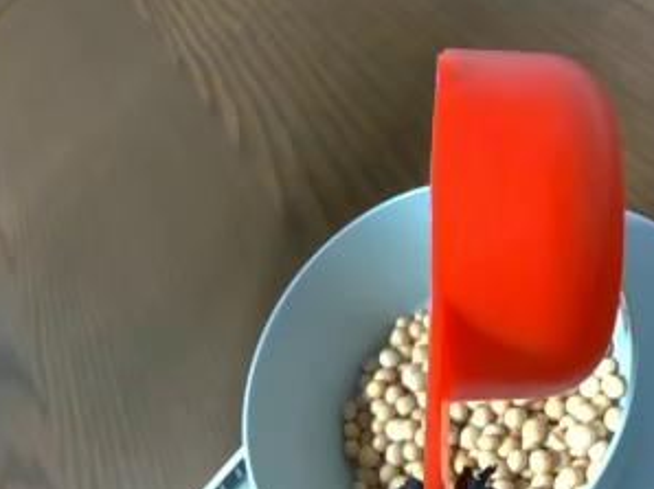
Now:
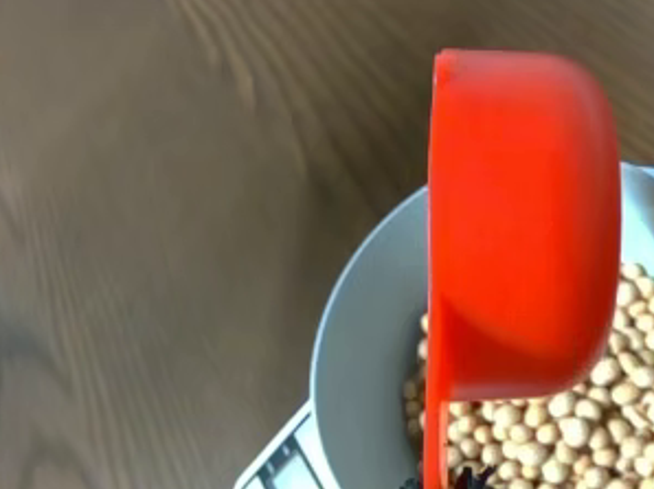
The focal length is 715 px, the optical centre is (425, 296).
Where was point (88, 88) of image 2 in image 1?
[87, 124]
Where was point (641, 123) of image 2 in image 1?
hidden
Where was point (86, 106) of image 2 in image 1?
[84, 140]
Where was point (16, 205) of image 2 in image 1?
[12, 233]
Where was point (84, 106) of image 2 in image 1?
[82, 140]
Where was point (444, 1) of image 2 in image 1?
[418, 44]
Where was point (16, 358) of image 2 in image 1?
out of view
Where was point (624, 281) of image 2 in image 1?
hidden
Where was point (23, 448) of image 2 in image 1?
out of view
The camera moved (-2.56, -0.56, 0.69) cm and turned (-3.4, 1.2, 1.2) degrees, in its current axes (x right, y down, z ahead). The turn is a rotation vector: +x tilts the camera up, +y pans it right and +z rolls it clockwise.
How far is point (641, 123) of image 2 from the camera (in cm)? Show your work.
Same point in image 1: hidden, so can't triangulate
Depth: about 29.5 cm
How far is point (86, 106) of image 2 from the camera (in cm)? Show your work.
Same point in image 1: (84, 140)
Lens distortion: small
Corrected for the turn = (84, 140) rotated by (3.4, -1.2, -1.2) degrees = (56, 101)
Parallax in x = 56 - 86 = -30 px
Pixels from centre = 56 - 425 = -369 px
Depth = (focal length * move right - pixels from centre * move ahead) / parallax = (715 * (-2.56) - (-369) * 0.69) / (-30) = (-1830.4 - (-254.61)) / (-30) = -1575.79 / (-30) = 52.5 cm
